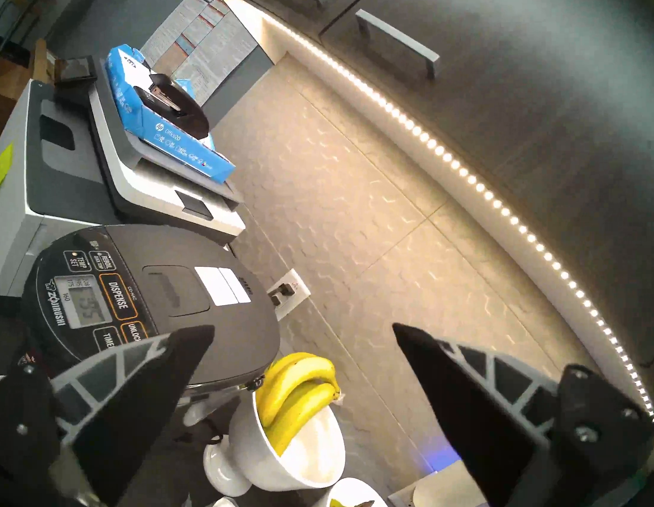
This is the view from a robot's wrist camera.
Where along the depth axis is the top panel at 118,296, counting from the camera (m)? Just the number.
0.202
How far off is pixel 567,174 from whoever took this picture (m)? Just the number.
0.213
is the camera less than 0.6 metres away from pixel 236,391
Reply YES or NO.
YES.
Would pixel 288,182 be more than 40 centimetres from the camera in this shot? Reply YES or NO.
YES.
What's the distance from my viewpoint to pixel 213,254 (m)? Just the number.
0.358
